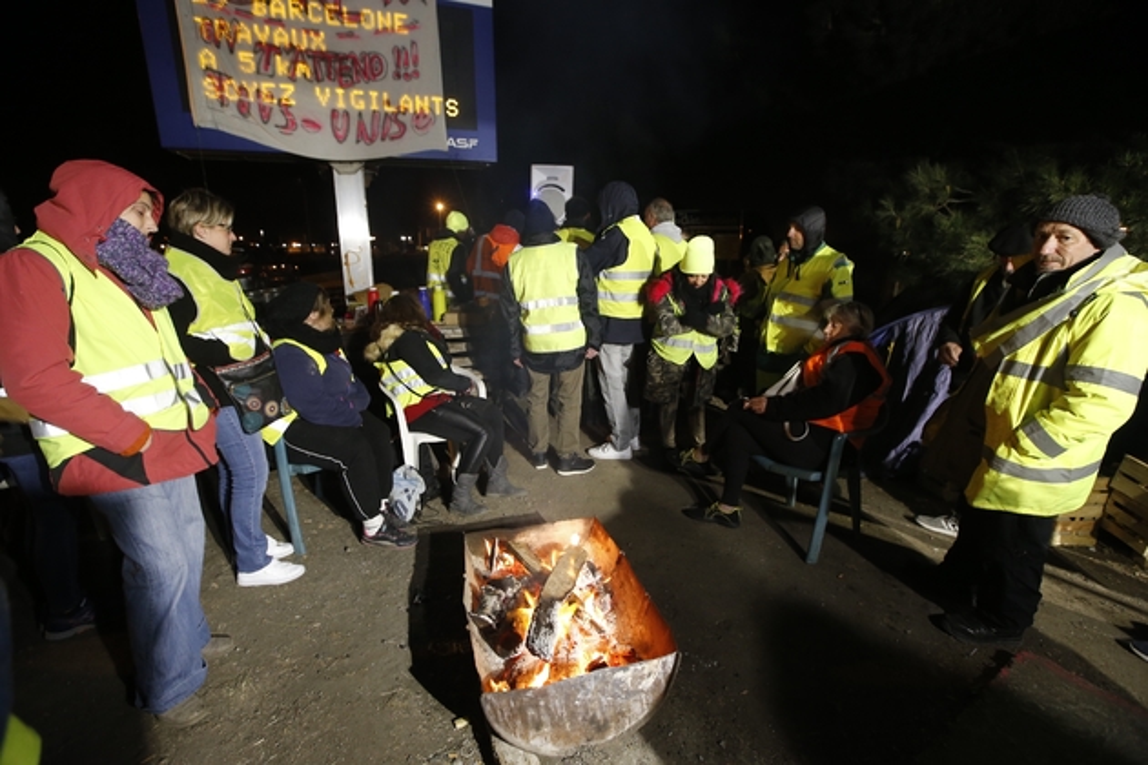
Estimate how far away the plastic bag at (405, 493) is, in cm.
353.3
